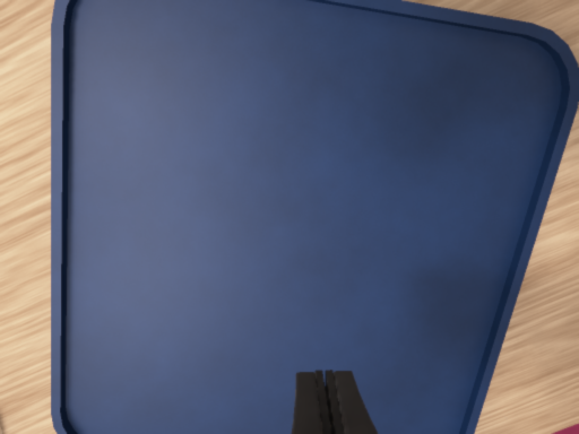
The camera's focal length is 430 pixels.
Lining up the fingers on the tray at (292, 207) means moving them 7 millimetres to the left and 25 millimetres up.
The in-plane displacement between the gripper axis and the spot at (302, 64) amounts to 2 millimetres to the left and 103 millimetres up.
Relative to the fingertips, the closer of the spot at (244, 255) and the spot at (420, 341) is the spot at (244, 255).
Ignoring sideways offset, the tray at (292, 207) is ahead of the fingertips along the gripper's pointing direction by 129 millimetres.
